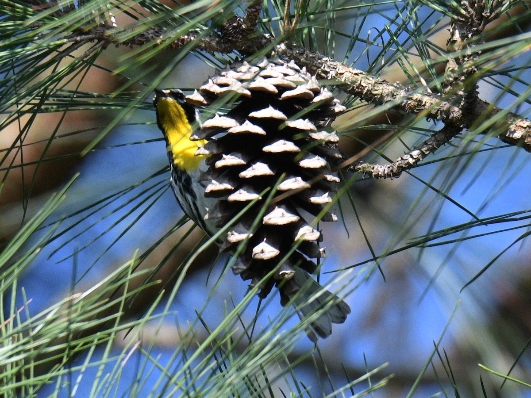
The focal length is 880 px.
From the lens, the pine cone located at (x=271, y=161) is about fifteen inches away.
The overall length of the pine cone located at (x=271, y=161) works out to four inches.
